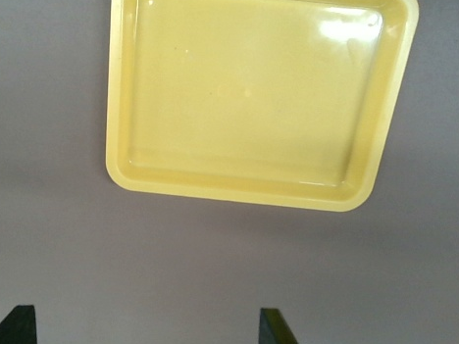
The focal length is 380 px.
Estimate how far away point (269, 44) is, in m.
0.447
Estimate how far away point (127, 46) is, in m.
0.444
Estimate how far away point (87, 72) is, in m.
0.465
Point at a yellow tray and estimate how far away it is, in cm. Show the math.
Pixel: (117, 88)
Edge pixels: (109, 71), (396, 100)
Size in the image = √((396 − 109)² + (100 − 71)²) = 288 px
Physical size ≈ 33.5 cm
Distance = focal length × physical size / size in the image = 380 × 33.5 / 288 = 44.2 cm
